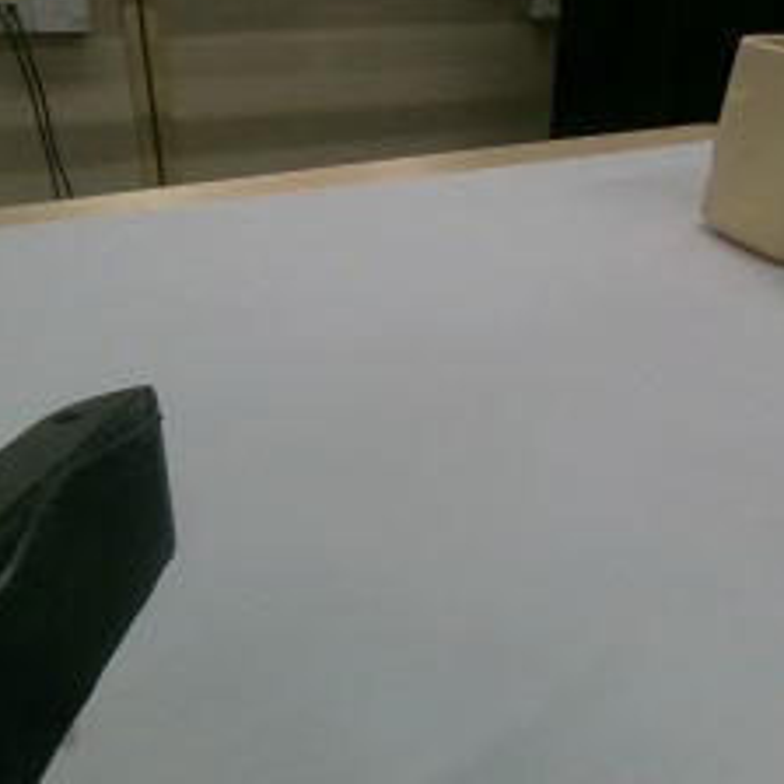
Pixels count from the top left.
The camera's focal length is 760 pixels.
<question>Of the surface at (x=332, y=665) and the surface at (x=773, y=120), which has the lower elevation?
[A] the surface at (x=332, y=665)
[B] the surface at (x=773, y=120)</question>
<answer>[A]</answer>
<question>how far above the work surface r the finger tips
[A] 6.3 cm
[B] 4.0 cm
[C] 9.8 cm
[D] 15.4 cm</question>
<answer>[C]</answer>
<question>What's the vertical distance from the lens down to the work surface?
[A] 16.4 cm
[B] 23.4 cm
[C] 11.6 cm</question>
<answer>[A]</answer>
